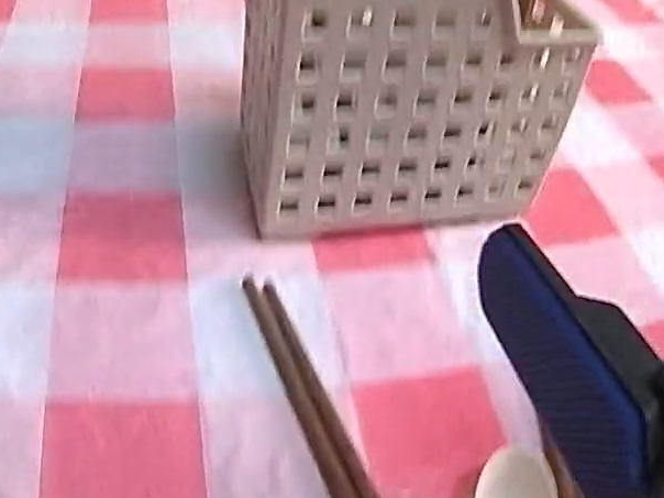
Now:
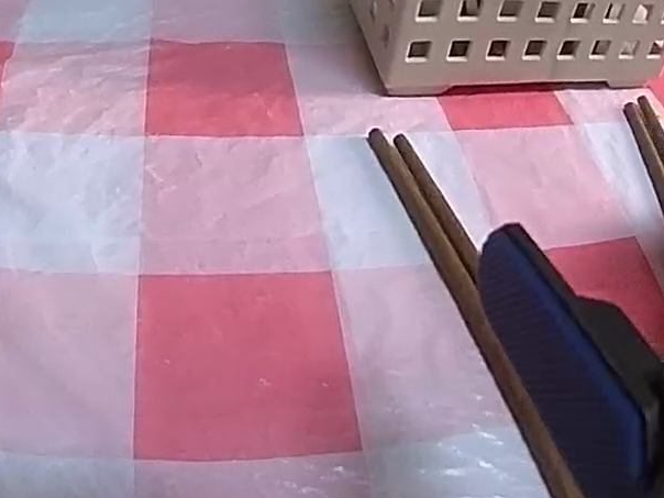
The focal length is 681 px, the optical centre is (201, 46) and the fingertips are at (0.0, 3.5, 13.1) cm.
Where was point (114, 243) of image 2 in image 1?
[27, 376]
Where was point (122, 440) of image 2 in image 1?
out of view
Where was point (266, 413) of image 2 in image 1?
out of view
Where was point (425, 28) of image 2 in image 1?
[292, 190]
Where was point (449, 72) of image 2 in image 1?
[318, 222]
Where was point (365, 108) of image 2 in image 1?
[244, 254]
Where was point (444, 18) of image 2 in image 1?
[308, 181]
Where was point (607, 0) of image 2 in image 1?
[466, 154]
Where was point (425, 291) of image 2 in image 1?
[276, 417]
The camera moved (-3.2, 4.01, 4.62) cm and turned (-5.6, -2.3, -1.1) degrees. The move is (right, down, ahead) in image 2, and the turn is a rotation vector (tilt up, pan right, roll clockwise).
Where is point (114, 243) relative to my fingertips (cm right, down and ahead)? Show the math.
In image 1: (27, 376)
Lens distortion: too large to triangulate
Estimated depth ≈ 19.6 cm
Right of the camera ≈ -2.6 cm
Down from the camera ≈ 5.9 cm
Offset = (right, down, depth) - fingertips = (-2.6, 5.9, 19.6) - (0.0, 3.5, 13.1) = (-2.6, 2.4, 6.5) cm
Would the fingertips close on that exact spot? no
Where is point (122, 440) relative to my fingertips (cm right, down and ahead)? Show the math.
In image 1: out of view, so can't triangulate
Estimated depth ≈ 14.5 cm
Right of the camera ≈ -1.9 cm
Down from the camera ≈ 9.6 cm
Offset = (right, down, depth) - fingertips = (-1.9, 9.6, 14.5) - (0.0, 3.5, 13.1) = (-1.9, 6.1, 1.4) cm
Would the fingertips close on that exact spot? no
